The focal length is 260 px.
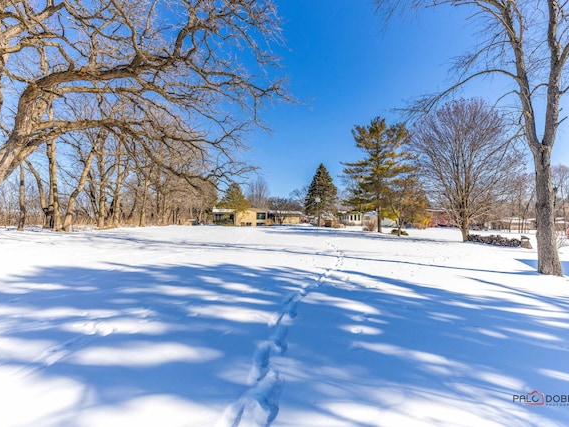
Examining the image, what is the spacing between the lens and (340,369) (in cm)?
166

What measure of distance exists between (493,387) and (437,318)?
1.07 m

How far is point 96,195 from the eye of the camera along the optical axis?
67.1ft

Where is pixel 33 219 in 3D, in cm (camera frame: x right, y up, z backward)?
(-2166, -53, -2281)

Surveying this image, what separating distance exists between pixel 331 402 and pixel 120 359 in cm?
137

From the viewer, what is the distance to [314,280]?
3992 millimetres

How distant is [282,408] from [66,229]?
14812 millimetres

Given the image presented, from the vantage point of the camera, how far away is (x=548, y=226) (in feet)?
17.7

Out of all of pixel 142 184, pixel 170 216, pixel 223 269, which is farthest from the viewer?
pixel 170 216

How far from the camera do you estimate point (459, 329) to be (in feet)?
7.60

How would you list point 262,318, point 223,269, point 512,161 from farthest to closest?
1. point 512,161
2. point 223,269
3. point 262,318

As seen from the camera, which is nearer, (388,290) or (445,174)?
(388,290)

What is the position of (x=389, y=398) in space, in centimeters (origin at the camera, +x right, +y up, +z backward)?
(57, -101, -140)

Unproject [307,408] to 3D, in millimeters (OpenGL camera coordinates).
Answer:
(117, -987, -1311)

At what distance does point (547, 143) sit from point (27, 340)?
28.5 ft

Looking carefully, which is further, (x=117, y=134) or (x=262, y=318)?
(x=117, y=134)

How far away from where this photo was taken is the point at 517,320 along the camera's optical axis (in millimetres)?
2554

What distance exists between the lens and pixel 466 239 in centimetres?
1474

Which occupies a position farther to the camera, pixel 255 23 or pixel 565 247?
pixel 565 247

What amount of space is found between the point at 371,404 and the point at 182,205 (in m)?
35.9

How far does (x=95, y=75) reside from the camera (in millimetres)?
6104

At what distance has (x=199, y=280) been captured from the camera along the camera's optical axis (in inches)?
146

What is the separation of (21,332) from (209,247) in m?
5.72
